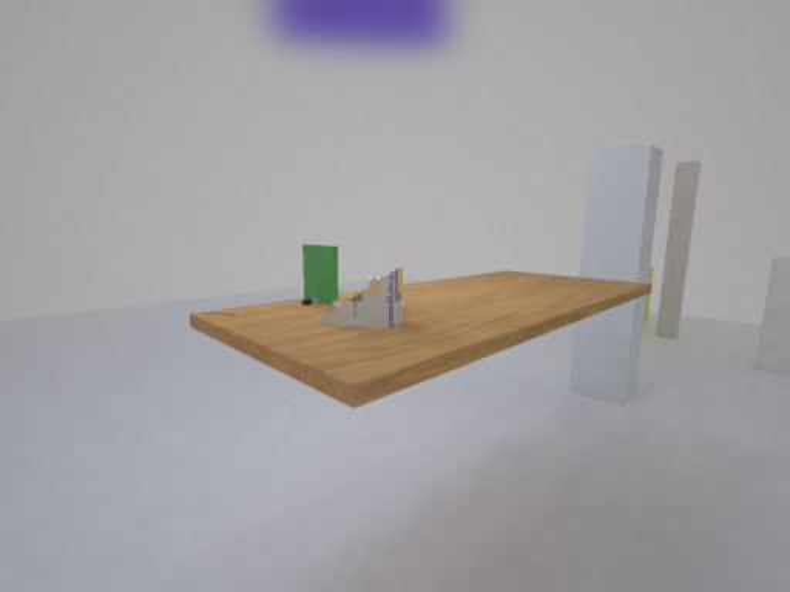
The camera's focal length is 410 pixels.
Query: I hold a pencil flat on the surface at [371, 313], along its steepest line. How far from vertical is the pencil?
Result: 0°.
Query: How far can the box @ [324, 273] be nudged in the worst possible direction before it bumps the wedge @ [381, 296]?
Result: 0.11 metres.
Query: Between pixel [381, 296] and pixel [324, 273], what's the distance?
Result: 0.25 metres.
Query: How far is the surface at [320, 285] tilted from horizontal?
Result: 90°.
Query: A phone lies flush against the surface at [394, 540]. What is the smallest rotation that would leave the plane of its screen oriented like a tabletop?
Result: 0°.
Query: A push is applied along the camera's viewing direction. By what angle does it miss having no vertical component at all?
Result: 10°.
